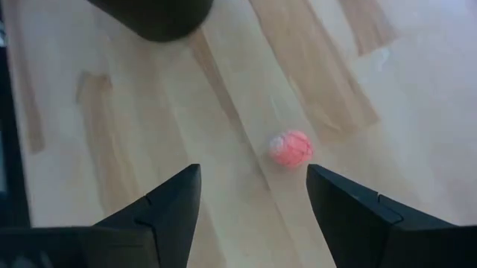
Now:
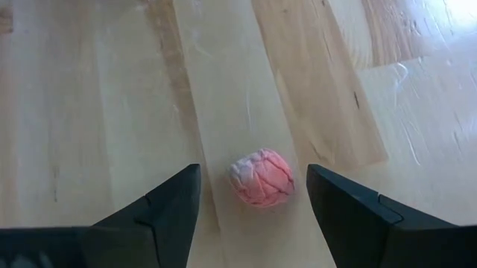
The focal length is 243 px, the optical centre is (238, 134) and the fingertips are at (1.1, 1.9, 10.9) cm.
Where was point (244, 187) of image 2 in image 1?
[279, 154]
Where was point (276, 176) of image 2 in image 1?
[299, 144]
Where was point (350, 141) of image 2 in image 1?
[350, 113]
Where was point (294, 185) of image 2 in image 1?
[312, 148]
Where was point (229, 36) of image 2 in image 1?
[250, 58]
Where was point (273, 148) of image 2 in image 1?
[295, 127]
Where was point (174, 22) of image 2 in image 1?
[211, 57]
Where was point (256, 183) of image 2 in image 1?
[286, 150]
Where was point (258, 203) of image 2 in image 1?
[290, 163]
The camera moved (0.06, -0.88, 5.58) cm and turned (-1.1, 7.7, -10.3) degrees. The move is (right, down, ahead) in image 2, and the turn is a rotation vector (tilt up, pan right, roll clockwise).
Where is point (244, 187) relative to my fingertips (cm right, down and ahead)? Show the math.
Same point in image 1: (279, 154)
Lens distortion: small
Without the rotation = (279, 154) rotated by (1.1, -7.7, 10.3) degrees = (242, 153)
Disparity in y = 153 − 187 = -34 px
Pixels from centre = 153 − 134 = 19 px
Depth = (focal length × move down − pixels from centre × move ahead) / disparity = (243 × (-0.88) − 19 × 5.58) / (-34) = (-213.84 − 106.02) / (-34) = -319.86 / (-34) = 9.4 cm
Right of the camera = (x − centre x) × depth / focal length = (244 − 238) × 9.4 / 243 = 0.2 cm
Down from the camera = (y − centre y) × depth / focal length = (187 − 134) × 9.4 / 243 = 2.1 cm
From the fingertips = (right, down, depth) − fingertips = (0.2, 2.1, 9.4) − (1.1, 1.9, 10.9) = (-0.9, 0.2, -1.5) cm
If I closed now, would that point be between the fingertips? yes
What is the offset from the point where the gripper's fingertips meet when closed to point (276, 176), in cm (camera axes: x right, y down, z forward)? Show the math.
Same point in image 1: (299, 144)
Lens distortion: small
Without the rotation = (299, 144) rotated by (1.1, -7.7, 10.3) degrees = (263, 147)
Disparity in y = 147 − 176 = -29 px
Pixels from centre = 147 − 134 = 13 px
Depth = (focal length × move down − pixels from centre × move ahead) / disparity = (243 × (-0.88) − 13 × 5.58) / (-29) = (-213.84 − 72.54) / (-29) = -286.38 / (-29) = 9.9 cm
Right of the camera = (x − centre x) × depth / focal length = (276 − 238) × 9.9 / 243 = 1.5 cm
Down from the camera = (y − centre y) × depth / focal length = (176 − 134) × 9.9 / 243 = 1.7 cm
From the fingertips = (right, down, depth) − fingertips = (1.5, 1.7, 9.9) − (1.1, 1.9, 10.9) = (0.4, -0.2, -1.0) cm
If I closed now, would that point be between the fingertips? yes
